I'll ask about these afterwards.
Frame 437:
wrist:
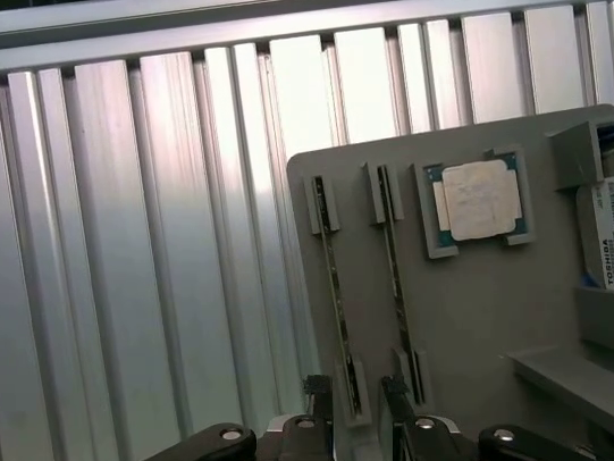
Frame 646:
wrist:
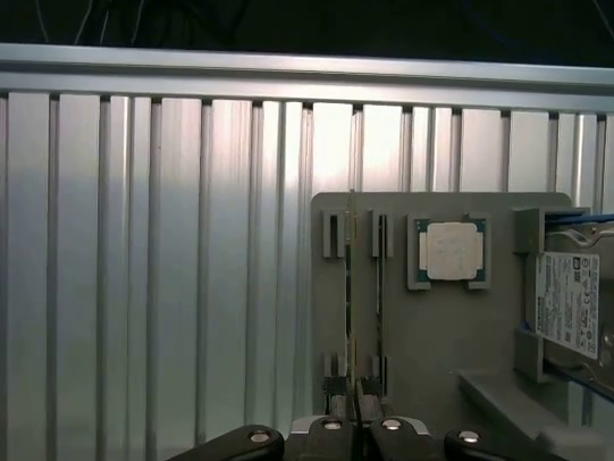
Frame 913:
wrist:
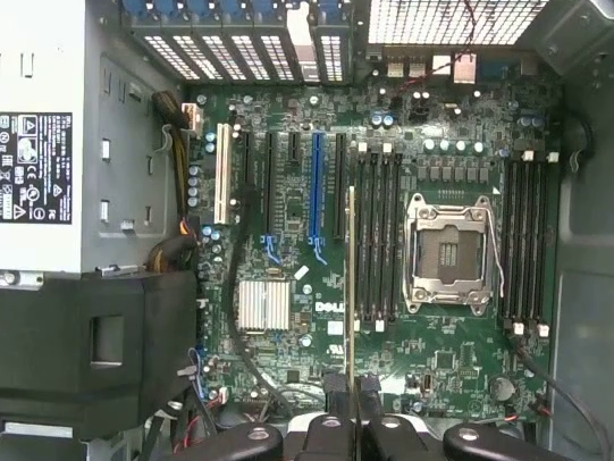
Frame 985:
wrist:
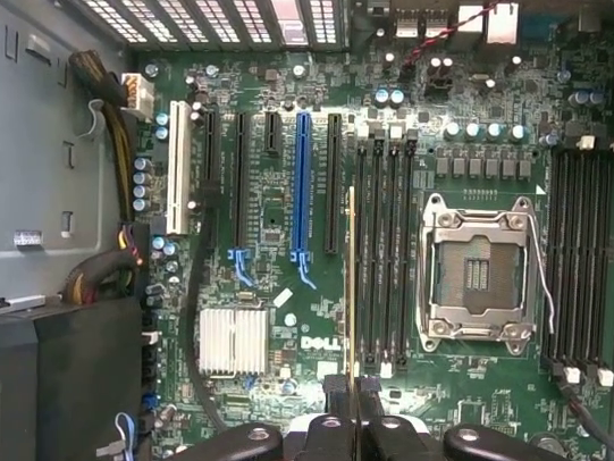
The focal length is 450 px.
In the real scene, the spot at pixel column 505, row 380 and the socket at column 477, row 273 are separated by 73 millimetres, point to point.
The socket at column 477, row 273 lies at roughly 283 millimetres from the camera.
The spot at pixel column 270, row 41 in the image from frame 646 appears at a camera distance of 1203 millimetres.
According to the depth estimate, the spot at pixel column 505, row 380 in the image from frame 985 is 282 millimetres from the camera.
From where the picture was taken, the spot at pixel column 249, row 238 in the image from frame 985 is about 302 millimetres away.
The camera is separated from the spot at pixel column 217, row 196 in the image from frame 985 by 285 millimetres.
